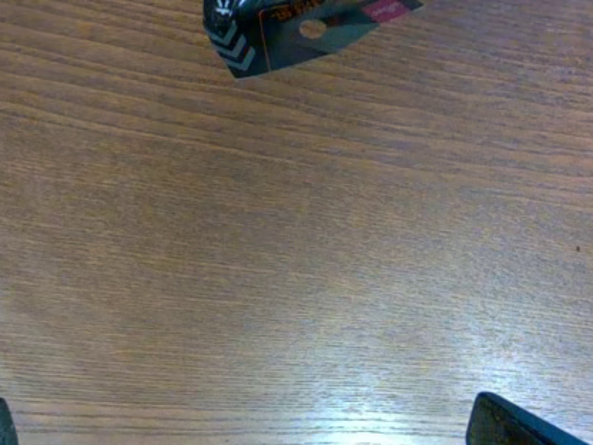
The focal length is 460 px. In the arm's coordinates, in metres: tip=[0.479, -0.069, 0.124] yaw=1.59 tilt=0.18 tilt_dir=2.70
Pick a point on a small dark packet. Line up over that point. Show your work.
Small dark packet: pixel (270, 34)
Spot straight below the gripper: (221, 247)
Gap right in the picture ~ 0.018 m
Gap up in the picture ~ 0.089 m
Picture right, in the arm's axes = (cos(yaw), sin(yaw)) = (cos(1.59), sin(1.59)) = (-0.019, 1.000)
Picture up, in the arm's axes = (-sin(yaw), cos(yaw)) = (-1.000, -0.019)
Move = gap right * picture right + gap up * picture up = 0.018 * (-0.019, 1.000) + 0.089 * (-1.000, -0.019) = (-0.089, 0.016) m
Goal = tip + move = (0.479, -0.069) + (-0.089, 0.016) = (0.390, -0.053) m
Distance to move = sqrt((-0.089)**2 + 0.016**2) = 0.090 m
Lined up before the move (within 0.02 m)? 0.090 >= 0.02, so no
